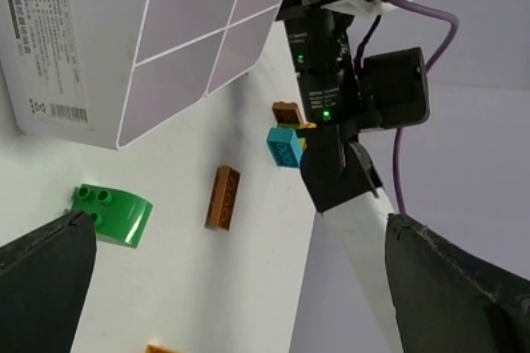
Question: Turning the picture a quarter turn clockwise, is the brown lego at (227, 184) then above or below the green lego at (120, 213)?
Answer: below

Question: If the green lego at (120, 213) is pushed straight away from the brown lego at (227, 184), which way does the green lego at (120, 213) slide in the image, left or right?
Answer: left

